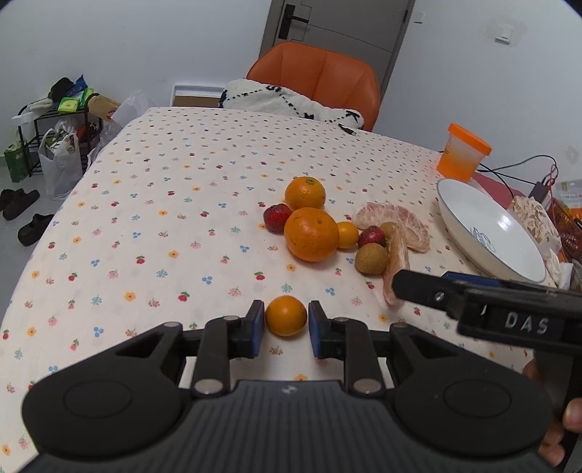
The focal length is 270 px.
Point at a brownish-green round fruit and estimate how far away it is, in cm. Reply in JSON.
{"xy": [373, 255], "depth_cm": 20.8}
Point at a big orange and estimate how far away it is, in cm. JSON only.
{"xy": [312, 234], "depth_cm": 19.5}
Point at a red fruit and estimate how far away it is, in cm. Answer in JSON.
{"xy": [275, 215], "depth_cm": 22.0}
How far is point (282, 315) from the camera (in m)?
0.150
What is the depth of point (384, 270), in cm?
21.7
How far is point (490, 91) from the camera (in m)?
0.803
